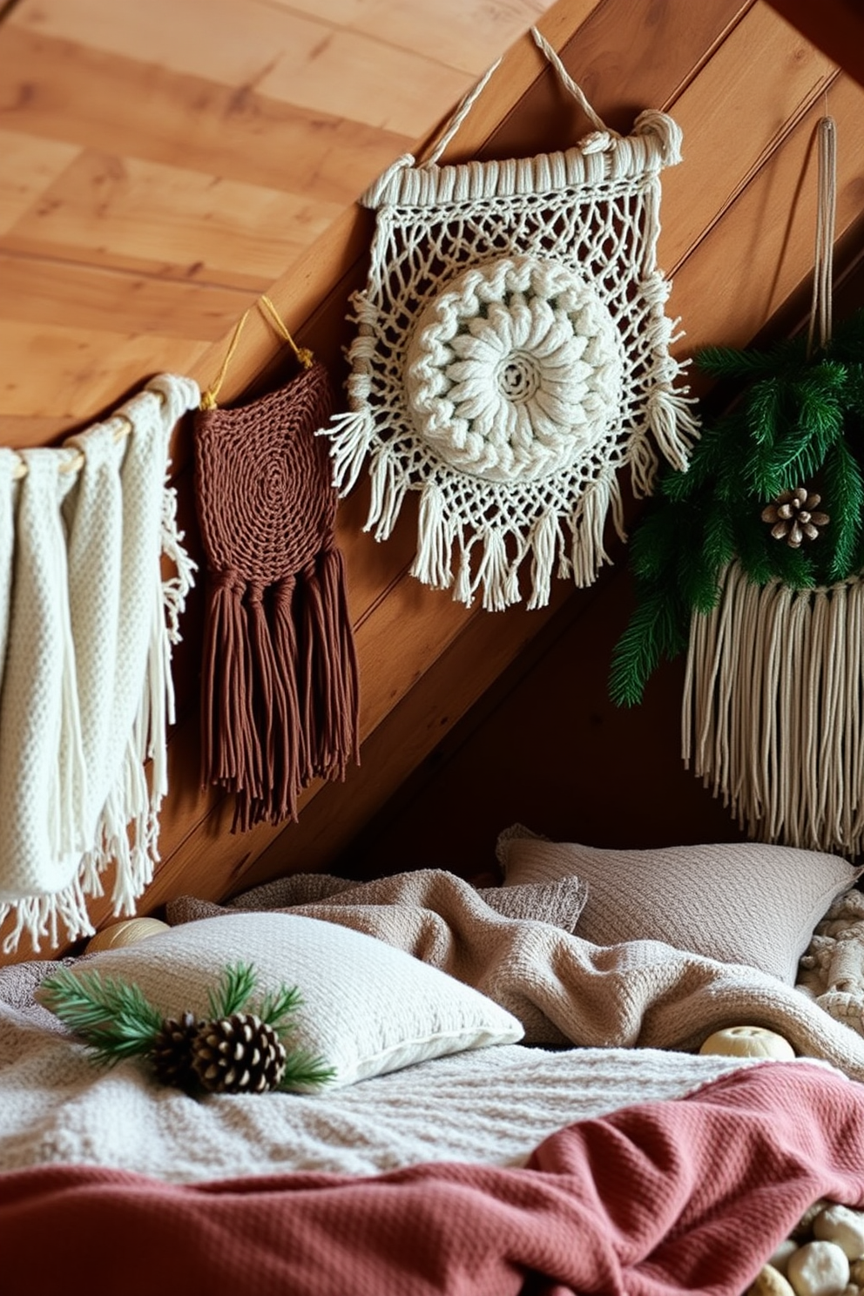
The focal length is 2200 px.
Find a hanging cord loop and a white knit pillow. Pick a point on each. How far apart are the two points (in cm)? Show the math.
Hanging cord loop: at (826, 236), depth ≈ 262.8 cm
White knit pillow: at (333, 990), depth ≈ 215.9 cm
Gap across the image ≈ 100.3 cm
Depth gap = 262.8 - 215.9 = 46.9 cm
Straight-line distance = √(gap across the image² + depth gap²) = √(100.3² + 46.9²) = 110.7 cm
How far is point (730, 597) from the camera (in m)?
2.744
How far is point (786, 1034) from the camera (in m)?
2.321
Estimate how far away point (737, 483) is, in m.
2.631
